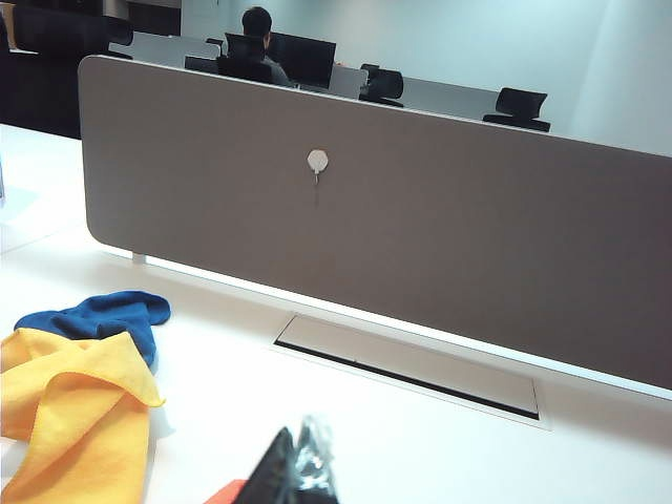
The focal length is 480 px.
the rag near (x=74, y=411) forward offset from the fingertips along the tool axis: 21.6cm
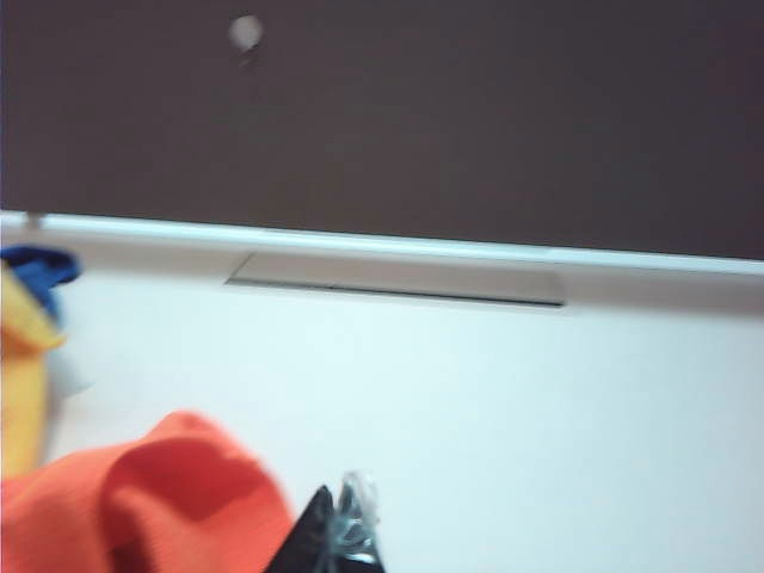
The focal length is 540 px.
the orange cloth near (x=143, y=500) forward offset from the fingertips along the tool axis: 9.6cm
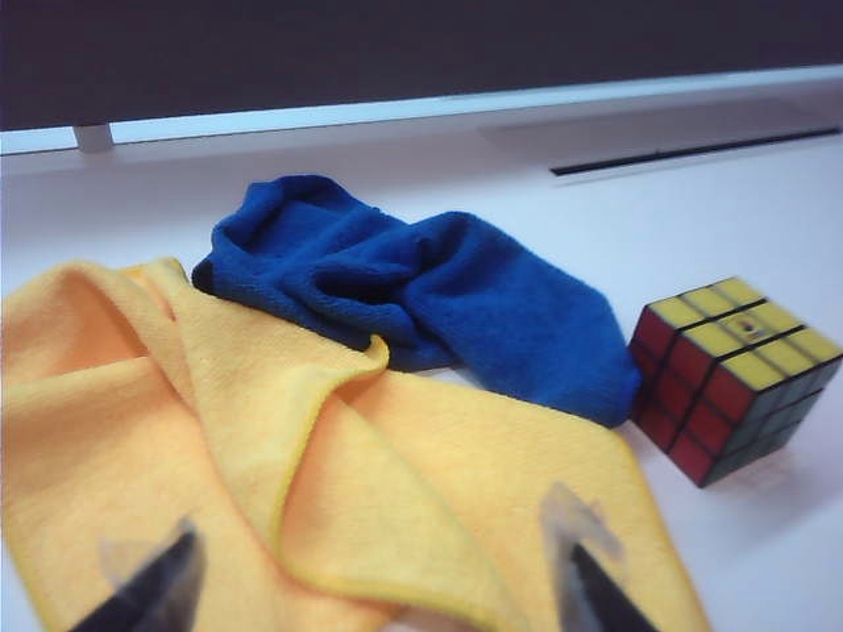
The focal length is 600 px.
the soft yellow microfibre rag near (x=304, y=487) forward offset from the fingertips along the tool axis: 9.3cm
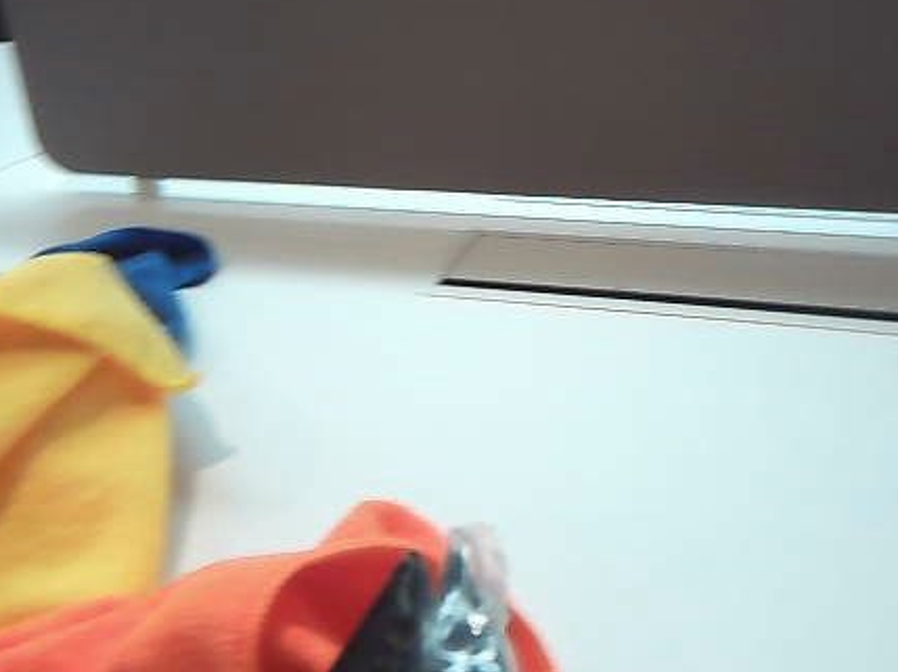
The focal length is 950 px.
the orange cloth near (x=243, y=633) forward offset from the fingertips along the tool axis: 9.1cm
